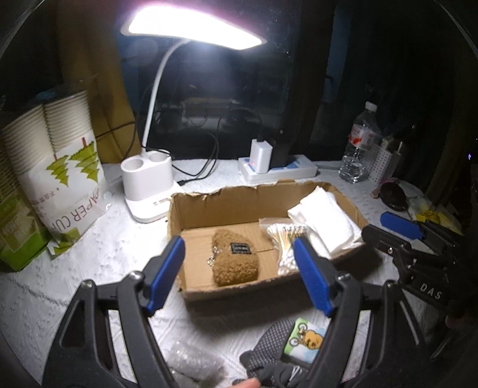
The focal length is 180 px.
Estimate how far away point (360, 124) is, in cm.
35.0
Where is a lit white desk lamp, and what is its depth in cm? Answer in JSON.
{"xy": [149, 185], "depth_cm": 27.9}
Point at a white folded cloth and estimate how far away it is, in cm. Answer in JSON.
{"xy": [326, 224], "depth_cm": 23.4}
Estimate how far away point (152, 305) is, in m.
0.061
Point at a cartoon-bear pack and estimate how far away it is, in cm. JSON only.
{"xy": [305, 340], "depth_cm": 12.9}
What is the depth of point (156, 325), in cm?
14.6
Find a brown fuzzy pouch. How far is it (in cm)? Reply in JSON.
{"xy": [234, 257], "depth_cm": 19.9}
